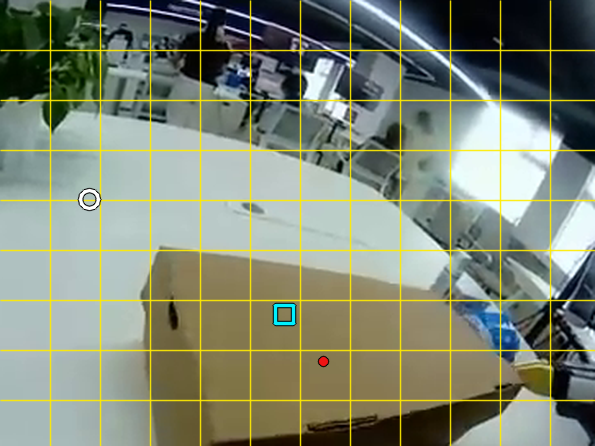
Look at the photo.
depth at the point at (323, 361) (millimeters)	153
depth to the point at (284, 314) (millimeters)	175
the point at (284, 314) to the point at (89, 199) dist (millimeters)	388
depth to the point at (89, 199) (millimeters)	425
